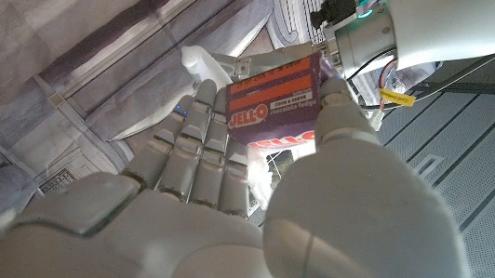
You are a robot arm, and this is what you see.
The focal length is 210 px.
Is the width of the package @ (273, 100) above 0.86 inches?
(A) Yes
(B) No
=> A
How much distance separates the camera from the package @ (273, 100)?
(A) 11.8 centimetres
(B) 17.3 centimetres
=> A
